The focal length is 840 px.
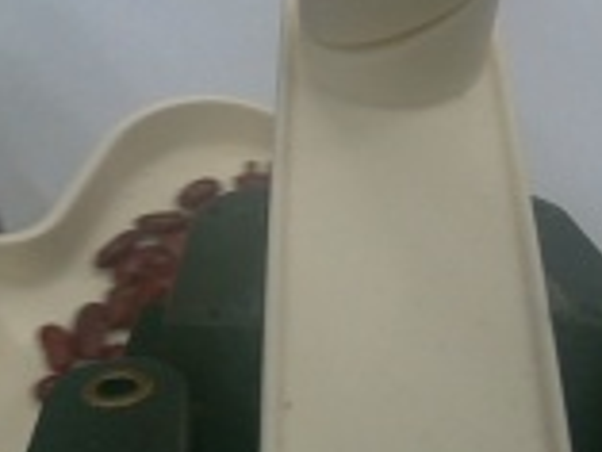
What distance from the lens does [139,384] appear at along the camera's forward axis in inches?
2.97

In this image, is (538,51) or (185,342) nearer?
(185,342)

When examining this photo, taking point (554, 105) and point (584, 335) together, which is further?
point (554, 105)

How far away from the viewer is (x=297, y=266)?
0.269 ft

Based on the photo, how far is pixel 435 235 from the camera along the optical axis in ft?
0.274

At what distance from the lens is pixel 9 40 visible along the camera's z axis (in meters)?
0.309

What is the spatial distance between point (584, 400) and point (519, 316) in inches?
0.45

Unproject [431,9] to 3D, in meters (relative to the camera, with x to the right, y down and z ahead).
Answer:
(0.014, -0.022, 0.088)

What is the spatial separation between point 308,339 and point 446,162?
0.026 metres

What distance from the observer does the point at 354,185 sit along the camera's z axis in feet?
0.288

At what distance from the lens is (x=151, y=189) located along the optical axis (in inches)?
9.74

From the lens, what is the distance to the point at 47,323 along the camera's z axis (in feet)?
0.727

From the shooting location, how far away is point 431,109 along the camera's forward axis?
9.4 cm

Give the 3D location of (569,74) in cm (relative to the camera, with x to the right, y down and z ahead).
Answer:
(9.4, -5.3, 29.4)

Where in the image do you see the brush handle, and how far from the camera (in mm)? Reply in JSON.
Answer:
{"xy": [404, 381], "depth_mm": 74}

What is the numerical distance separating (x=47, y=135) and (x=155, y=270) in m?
0.077

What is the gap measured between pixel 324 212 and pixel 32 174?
0.200 meters

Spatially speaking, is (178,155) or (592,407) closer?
(592,407)
